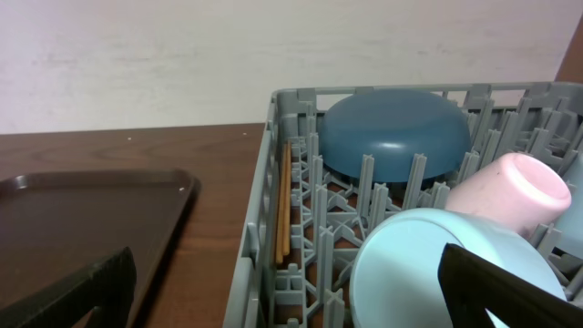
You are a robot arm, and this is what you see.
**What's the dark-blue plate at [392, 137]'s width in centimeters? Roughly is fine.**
18

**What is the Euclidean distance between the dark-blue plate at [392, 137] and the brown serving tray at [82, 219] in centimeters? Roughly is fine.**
39

